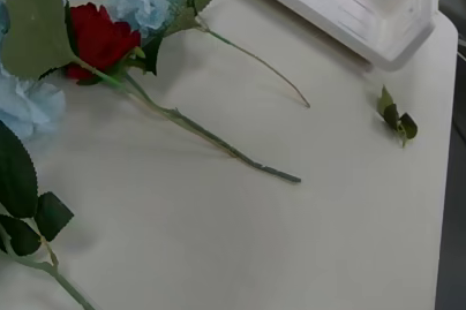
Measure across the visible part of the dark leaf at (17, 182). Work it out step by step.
True size ≈ 5.9 cm
Endpoints: (17, 138), (17, 216)
Size in the image = 216 - 138 = 78 px
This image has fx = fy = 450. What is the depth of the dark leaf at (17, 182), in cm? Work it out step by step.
Depth = focal length * true size / size in the image = 450 * 5.9 / 78 = 34.0 cm
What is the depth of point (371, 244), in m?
0.553
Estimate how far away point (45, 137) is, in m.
0.427
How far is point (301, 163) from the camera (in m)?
0.571
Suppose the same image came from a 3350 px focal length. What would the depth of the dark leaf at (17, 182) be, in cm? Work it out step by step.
Depth = focal length * true size / size in the image = 3350 * 5.9 / 78 = 253.4 cm
